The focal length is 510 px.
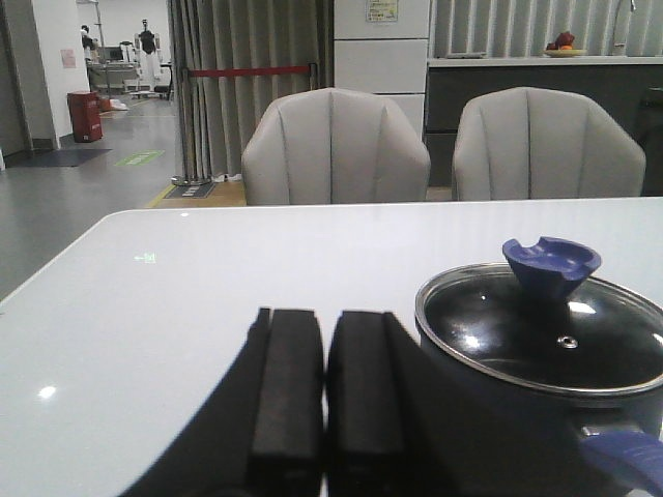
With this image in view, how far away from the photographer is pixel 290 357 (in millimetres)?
95

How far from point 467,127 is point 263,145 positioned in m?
0.530

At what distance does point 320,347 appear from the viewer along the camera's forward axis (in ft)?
0.340

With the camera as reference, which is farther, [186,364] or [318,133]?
[318,133]

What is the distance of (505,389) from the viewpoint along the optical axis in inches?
11.50

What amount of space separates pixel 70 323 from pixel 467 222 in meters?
0.586

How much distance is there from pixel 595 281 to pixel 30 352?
1.646 ft

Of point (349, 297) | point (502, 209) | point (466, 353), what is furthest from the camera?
point (502, 209)

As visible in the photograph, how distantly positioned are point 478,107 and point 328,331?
1026mm

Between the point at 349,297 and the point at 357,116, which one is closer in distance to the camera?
the point at 349,297

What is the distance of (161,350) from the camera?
484mm

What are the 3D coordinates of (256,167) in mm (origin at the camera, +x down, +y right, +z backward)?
(-147, -192, -1284)

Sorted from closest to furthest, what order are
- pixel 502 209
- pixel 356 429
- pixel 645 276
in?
pixel 356 429 < pixel 645 276 < pixel 502 209

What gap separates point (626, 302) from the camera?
0.378 metres

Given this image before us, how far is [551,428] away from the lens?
0.942 ft

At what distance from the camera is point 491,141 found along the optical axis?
1.351m

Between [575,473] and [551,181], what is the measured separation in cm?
141.9

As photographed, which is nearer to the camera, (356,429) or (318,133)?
(356,429)

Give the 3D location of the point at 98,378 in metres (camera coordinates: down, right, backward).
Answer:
(0.133, -0.202, -0.443)

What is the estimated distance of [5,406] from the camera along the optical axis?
0.409 m

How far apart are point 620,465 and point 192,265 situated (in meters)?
0.540

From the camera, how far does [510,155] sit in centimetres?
136.7

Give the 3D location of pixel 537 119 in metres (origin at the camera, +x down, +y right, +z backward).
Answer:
(-0.285, 0.550, -1.375)
